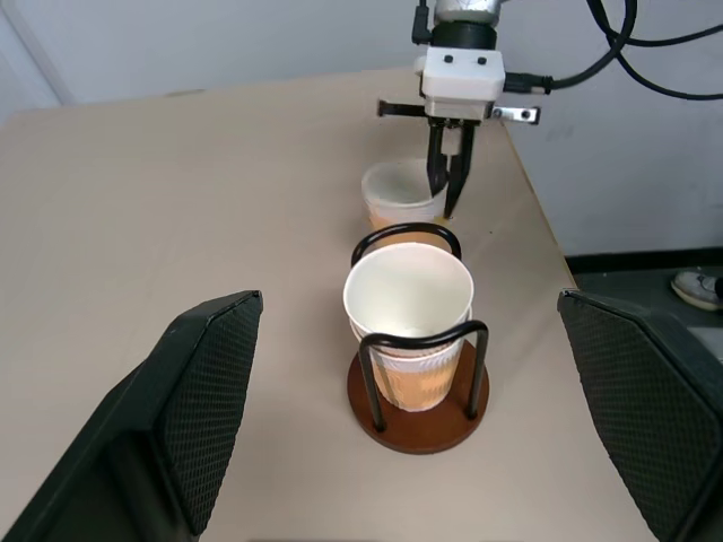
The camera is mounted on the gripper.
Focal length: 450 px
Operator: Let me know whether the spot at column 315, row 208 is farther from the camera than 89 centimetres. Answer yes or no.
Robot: no
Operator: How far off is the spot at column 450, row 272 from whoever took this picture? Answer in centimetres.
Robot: 26.5 centimetres
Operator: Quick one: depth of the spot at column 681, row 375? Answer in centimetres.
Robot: 6.4 centimetres
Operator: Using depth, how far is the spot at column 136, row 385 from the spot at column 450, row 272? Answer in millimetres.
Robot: 220 millimetres
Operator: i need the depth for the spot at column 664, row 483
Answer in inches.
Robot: 2.7 inches
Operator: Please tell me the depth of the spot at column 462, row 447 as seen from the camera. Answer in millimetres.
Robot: 300 millimetres
